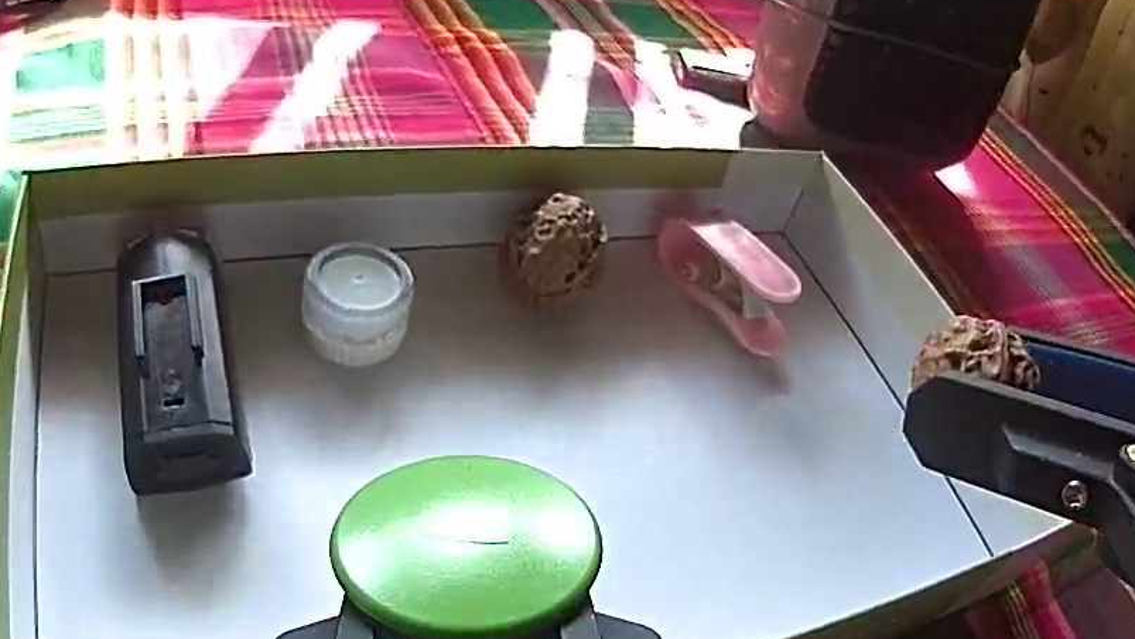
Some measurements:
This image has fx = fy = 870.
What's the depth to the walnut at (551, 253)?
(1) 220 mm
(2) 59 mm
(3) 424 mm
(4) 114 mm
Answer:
(1) 220 mm
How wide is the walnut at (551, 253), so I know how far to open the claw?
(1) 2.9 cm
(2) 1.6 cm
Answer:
(1) 2.9 cm
